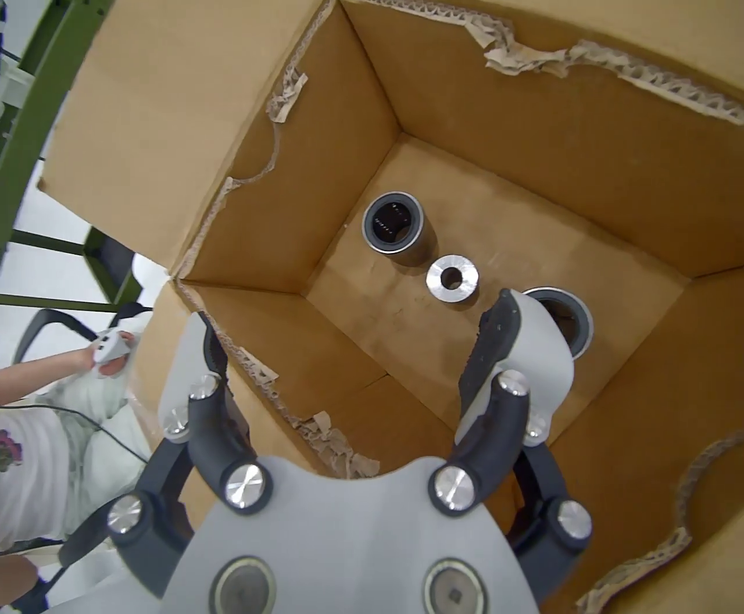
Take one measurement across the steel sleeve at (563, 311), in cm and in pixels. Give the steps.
Physical size ~ 4.5 cm
Edge pixels: (545, 286), (589, 345)
Apparent size = sqrt((589 - 545)**2 + (345 - 286)**2) = 74 px
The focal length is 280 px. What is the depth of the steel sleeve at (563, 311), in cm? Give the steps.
Depth = focal length * physical size / apparent size = 280 * 4.5 / 74 = 17.0 cm
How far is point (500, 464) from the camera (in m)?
0.060
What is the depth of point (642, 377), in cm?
17.4
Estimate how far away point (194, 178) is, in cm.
18.5
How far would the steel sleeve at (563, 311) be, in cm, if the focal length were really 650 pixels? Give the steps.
Depth = focal length * physical size / apparent size = 650 * 4.5 / 74 = 39.5 cm
